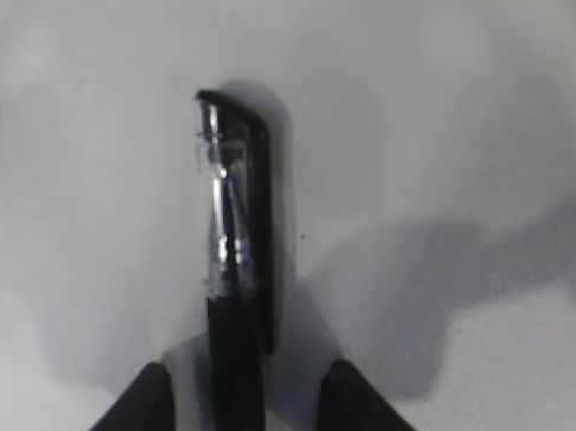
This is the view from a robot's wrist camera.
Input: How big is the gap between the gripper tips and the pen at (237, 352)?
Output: Approximately 1.2 centimetres.
